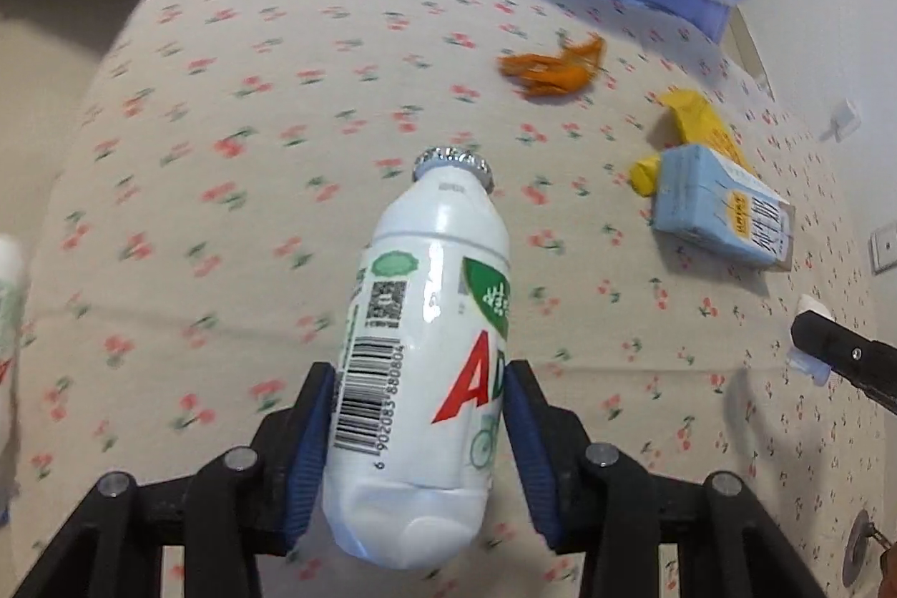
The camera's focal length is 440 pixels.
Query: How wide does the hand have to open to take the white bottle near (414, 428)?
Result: 0.041 meters
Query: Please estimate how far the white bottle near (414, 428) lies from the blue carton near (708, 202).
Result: 0.196 meters
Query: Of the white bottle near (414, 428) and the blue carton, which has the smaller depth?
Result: the white bottle
